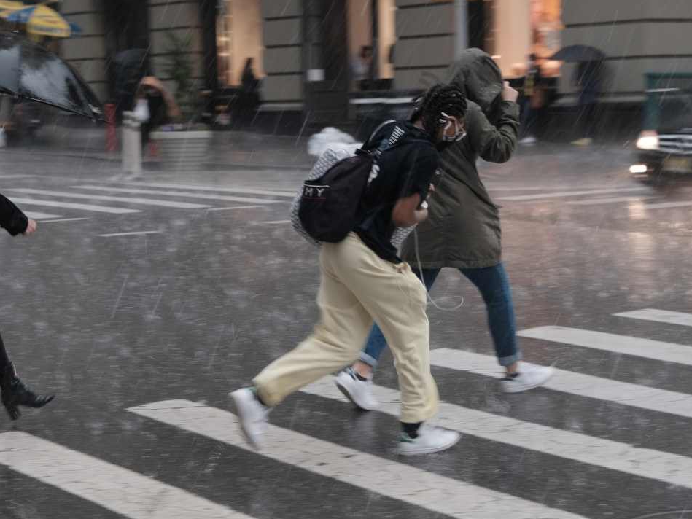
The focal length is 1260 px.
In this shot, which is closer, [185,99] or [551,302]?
[551,302]

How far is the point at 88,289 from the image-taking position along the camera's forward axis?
385 inches

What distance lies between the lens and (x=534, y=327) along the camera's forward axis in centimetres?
812

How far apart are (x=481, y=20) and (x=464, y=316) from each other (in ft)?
62.6

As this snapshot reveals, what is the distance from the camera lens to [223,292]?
9.56 m

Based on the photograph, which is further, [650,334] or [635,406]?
[650,334]

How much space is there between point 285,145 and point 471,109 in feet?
69.3

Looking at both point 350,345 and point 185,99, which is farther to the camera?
point 185,99

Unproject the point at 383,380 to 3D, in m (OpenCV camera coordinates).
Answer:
(0.20, 0.65, 6.75)

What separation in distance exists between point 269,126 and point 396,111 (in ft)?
27.4

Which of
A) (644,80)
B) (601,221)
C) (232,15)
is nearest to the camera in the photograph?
(601,221)

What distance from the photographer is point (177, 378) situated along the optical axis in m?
6.76

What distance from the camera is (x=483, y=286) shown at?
629cm

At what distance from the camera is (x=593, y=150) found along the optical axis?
907 inches

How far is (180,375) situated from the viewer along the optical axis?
6838 millimetres

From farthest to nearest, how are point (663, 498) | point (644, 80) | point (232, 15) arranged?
point (232, 15)
point (644, 80)
point (663, 498)

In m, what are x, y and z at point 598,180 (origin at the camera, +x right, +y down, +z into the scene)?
(3.74, -1.17, 18.81)

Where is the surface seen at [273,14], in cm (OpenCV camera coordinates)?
(-171, -576, 2964)

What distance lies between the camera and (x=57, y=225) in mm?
14276

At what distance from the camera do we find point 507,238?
12635 mm

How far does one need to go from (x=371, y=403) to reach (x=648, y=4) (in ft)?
60.5

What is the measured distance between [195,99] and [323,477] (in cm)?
1916

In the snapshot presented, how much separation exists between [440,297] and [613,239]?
138 inches
